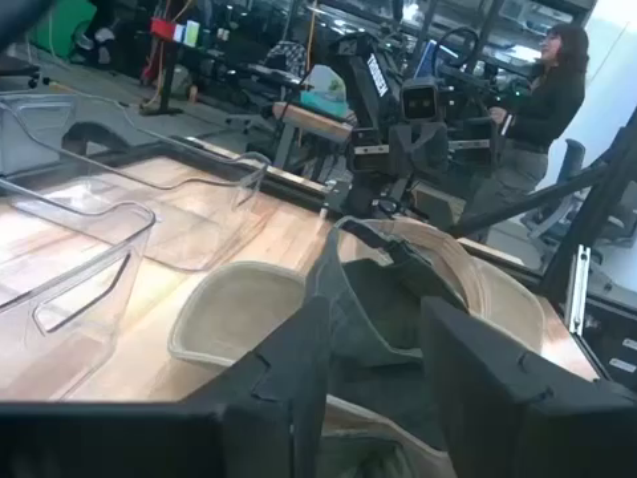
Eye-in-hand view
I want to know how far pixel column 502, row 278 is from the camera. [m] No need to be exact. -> 0.58 m
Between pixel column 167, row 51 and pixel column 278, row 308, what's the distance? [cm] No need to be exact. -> 484 cm
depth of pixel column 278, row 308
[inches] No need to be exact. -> 15 in
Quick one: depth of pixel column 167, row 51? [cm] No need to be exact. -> 451 cm
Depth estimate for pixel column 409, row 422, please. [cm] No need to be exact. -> 26 cm
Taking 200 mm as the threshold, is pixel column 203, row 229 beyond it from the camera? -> yes
